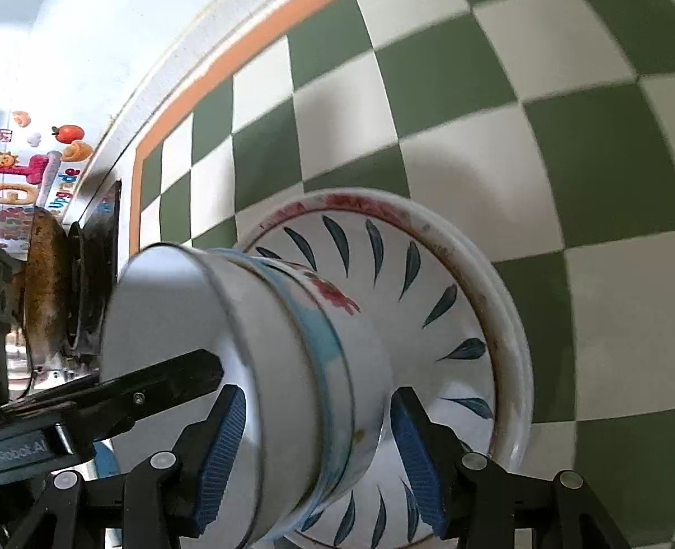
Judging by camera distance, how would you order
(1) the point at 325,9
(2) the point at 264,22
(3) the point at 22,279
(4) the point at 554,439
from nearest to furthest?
(4) the point at 554,439 < (1) the point at 325,9 < (2) the point at 264,22 < (3) the point at 22,279

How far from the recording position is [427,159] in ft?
0.581

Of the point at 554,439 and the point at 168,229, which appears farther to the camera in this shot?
the point at 168,229

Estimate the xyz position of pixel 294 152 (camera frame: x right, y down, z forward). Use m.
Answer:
(-0.030, -0.088, 0.239)

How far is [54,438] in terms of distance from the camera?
0.252 feet

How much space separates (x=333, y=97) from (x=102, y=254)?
52.6cm

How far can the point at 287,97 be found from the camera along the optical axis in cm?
24.9

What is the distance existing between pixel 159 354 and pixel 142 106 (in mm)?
443

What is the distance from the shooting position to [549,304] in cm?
13.6

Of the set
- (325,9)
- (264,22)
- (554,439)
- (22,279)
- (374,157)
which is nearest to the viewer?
(554,439)

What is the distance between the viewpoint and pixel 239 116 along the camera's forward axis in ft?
0.941

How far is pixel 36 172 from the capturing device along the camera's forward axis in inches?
18.95

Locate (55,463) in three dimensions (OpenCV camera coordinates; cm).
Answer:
(-9.8, 6.4, 7.6)

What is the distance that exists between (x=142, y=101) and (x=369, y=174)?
0.413 metres

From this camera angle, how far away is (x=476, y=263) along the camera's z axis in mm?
123

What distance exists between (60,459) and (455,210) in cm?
20.3

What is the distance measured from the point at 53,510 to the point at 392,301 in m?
0.149

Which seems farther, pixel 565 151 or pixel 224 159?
pixel 224 159

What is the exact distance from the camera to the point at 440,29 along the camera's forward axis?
6.72 inches

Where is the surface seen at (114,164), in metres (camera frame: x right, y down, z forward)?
(-0.419, -0.221, 0.537)

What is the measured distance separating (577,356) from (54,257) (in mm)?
628

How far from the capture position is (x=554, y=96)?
13.3cm

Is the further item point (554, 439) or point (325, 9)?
point (325, 9)
